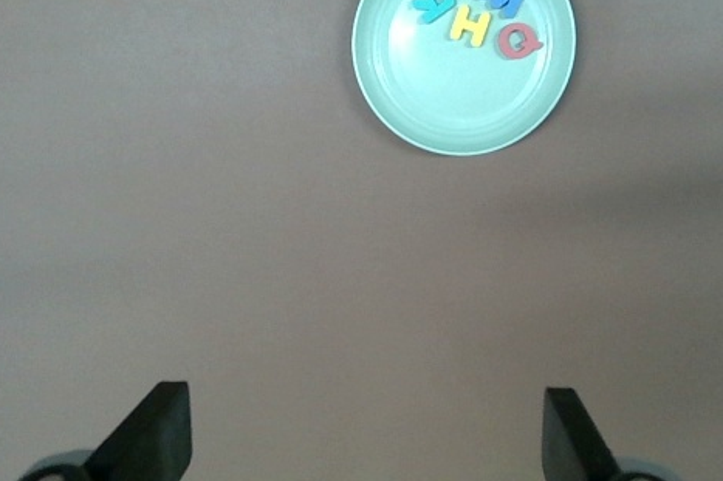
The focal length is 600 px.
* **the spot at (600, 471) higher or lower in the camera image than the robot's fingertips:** lower
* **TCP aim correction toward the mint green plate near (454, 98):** right by 5.5 cm; up by 11.4 cm
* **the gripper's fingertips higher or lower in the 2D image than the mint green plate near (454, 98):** lower
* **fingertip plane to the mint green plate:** 41.5 cm
